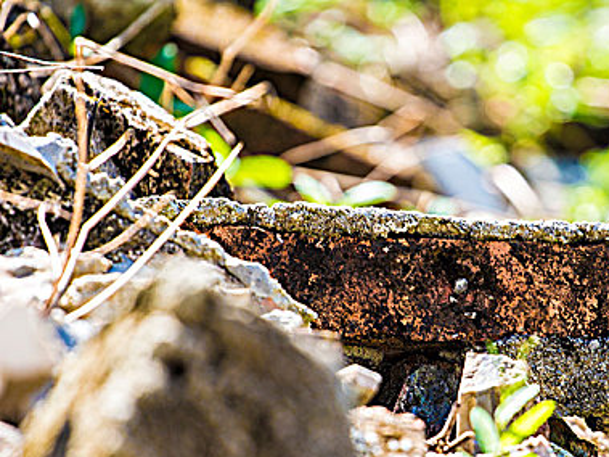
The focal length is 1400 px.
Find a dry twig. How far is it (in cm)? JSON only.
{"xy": [156, 242], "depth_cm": 55.6}
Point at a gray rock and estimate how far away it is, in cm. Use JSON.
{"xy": [119, 119], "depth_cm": 66.0}
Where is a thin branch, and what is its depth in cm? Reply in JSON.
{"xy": [81, 160], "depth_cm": 57.4}
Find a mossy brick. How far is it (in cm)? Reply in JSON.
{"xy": [431, 271], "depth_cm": 61.7}
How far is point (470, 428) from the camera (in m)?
0.565
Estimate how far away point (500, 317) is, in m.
0.623
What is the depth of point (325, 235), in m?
0.613
